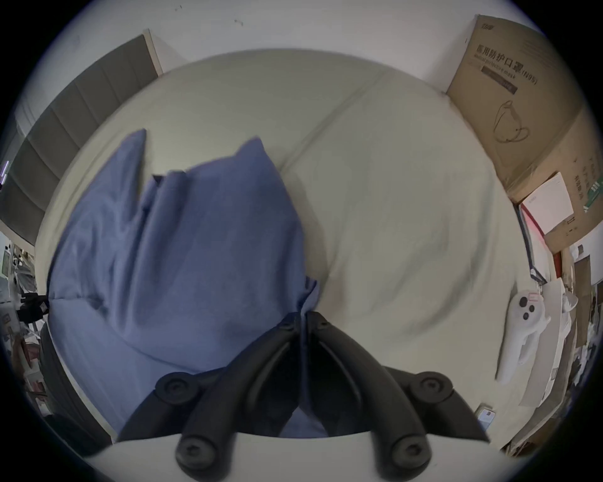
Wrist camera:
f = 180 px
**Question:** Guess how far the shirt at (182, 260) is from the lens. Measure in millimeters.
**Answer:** About 124 millimeters.

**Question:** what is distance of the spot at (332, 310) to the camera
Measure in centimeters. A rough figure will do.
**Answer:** About 12 centimeters.

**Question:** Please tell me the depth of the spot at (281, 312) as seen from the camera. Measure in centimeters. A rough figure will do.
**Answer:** About 11 centimeters.

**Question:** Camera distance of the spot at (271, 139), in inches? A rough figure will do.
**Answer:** About 7 inches.

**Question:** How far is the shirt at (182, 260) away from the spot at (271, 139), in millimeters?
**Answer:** About 151 millimeters.

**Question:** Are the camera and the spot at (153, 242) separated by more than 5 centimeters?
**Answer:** Yes.

